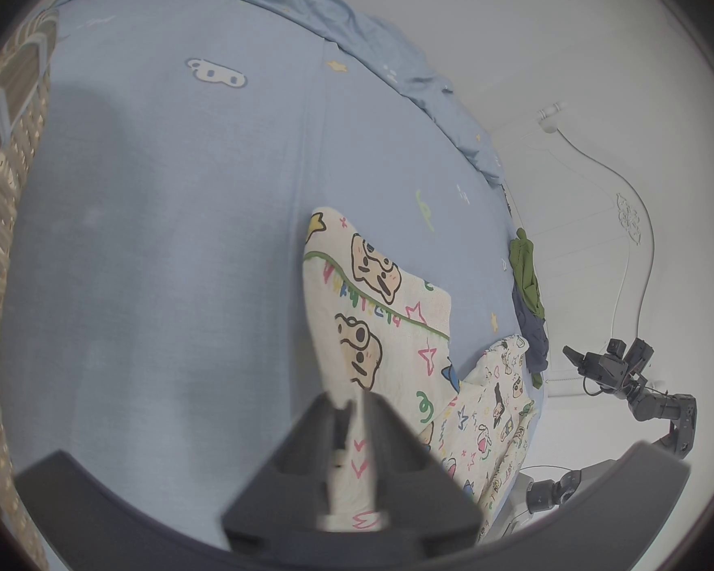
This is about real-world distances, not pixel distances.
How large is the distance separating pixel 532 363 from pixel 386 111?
668mm

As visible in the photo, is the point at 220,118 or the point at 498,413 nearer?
the point at 220,118

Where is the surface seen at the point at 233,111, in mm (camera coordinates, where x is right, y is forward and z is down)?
(-80, 100, -115)

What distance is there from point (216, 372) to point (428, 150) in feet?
1.296

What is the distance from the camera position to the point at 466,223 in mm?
325

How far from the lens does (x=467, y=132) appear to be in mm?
476

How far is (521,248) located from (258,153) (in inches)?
27.38

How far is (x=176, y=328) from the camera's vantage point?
66mm

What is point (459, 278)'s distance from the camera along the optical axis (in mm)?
247

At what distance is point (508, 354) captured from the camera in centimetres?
33.6

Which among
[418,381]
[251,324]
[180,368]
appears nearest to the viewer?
[180,368]

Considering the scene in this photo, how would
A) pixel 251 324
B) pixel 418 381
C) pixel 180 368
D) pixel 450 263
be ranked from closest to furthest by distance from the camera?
pixel 180 368 → pixel 251 324 → pixel 418 381 → pixel 450 263

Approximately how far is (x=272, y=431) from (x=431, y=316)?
0.143 meters

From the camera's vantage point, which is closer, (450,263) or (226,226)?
(226,226)

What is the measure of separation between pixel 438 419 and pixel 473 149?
26.96 inches

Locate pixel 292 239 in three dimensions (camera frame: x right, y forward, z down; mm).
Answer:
(-35, 111, -25)

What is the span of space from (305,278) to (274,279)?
1.5 centimetres

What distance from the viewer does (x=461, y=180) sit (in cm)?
39.0

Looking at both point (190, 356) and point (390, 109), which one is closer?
point (190, 356)

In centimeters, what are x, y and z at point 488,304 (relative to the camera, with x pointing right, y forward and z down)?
(21.0, 30.7, 3.0)

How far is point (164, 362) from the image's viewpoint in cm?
6.0

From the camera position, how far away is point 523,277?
0.521m

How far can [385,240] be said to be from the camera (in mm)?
166
